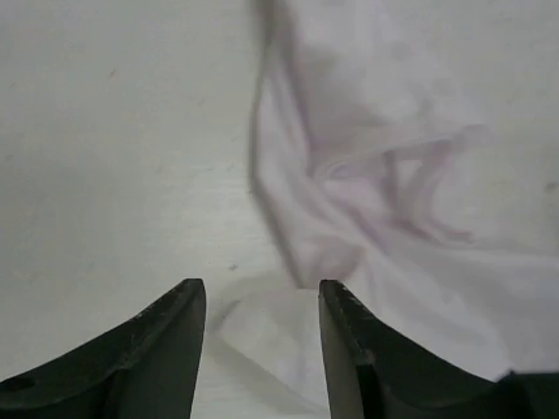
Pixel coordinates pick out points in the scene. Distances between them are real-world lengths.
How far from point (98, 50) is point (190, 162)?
9.1 centimetres

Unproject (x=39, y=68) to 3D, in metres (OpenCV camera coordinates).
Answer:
(-0.144, -0.085, 0.307)

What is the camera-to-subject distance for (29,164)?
29.2cm

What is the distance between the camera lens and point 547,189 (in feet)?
1.40

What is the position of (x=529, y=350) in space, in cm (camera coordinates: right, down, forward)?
(19.2, 10.8, 38.3)

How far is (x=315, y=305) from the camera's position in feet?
1.08

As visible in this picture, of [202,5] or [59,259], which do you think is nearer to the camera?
[59,259]

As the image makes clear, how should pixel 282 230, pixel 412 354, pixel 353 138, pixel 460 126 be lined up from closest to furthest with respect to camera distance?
pixel 412 354 → pixel 282 230 → pixel 353 138 → pixel 460 126

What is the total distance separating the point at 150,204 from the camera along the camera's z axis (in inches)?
12.19

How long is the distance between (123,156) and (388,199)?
18.6cm

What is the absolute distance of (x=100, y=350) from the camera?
90 millimetres

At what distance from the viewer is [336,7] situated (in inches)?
15.51

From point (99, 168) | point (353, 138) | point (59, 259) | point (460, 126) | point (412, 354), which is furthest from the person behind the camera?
point (460, 126)

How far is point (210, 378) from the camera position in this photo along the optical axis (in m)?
0.30

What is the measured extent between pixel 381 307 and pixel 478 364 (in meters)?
0.09

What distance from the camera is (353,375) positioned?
9.2cm

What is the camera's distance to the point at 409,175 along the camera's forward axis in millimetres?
381

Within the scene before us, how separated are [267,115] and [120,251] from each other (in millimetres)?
135

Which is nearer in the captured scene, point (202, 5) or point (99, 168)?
point (99, 168)

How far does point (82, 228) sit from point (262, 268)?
0.365 ft

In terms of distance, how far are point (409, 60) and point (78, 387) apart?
15.26 inches

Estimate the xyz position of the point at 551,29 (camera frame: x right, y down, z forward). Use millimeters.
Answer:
(252, -167, 476)

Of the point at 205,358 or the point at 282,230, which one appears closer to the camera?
the point at 205,358
